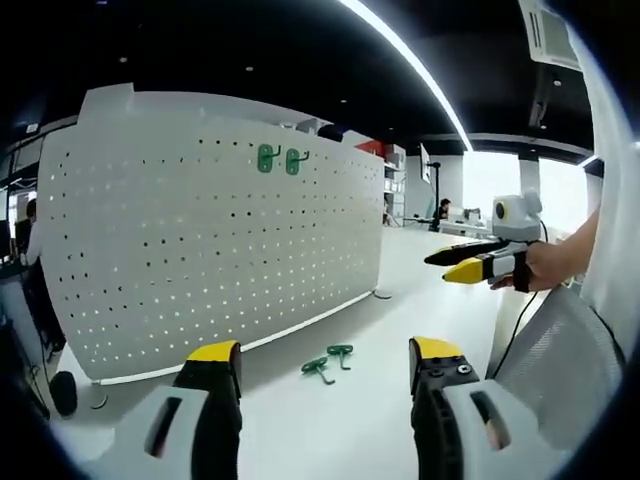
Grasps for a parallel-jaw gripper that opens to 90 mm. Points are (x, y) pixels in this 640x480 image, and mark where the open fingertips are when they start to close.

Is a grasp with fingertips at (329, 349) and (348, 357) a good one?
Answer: No

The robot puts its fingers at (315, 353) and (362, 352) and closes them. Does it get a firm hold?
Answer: Yes

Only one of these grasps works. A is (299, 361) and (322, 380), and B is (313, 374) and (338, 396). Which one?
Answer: A

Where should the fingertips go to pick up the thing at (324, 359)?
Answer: [[310, 358], [322, 380]]

